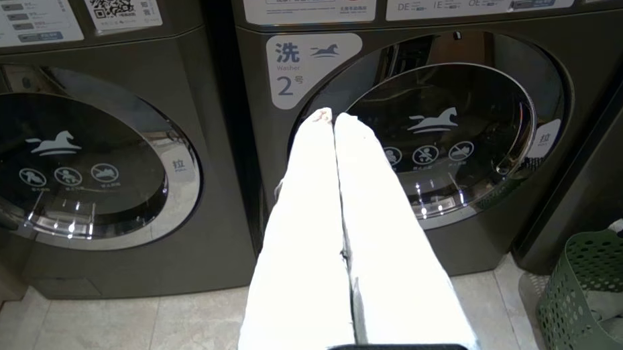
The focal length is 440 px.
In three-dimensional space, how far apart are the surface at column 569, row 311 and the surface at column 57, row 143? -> 119.1 cm
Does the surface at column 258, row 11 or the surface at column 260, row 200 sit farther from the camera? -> The surface at column 260, row 200
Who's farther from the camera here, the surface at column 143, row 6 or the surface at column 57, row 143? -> The surface at column 57, row 143
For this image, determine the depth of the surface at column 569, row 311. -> 107.4 cm
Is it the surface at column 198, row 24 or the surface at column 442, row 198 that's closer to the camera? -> The surface at column 198, row 24
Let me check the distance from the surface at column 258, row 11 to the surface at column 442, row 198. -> 62.7 cm
